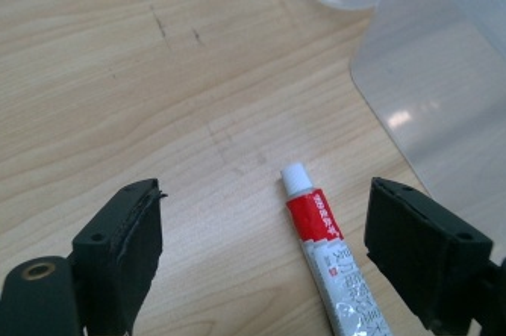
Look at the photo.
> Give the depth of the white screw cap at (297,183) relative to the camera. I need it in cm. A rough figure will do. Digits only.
19
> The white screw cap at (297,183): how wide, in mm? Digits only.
15
